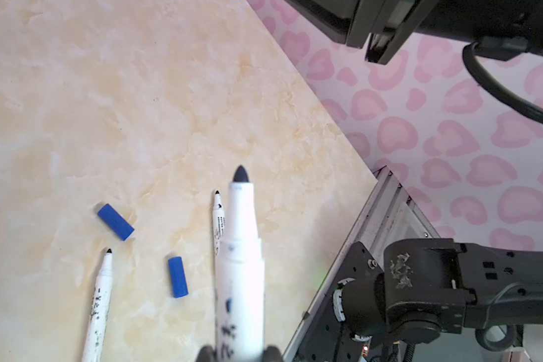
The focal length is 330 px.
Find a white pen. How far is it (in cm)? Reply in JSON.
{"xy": [240, 270], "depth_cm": 8.2}
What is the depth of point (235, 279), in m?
0.082
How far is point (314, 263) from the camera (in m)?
0.438
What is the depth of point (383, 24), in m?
0.150
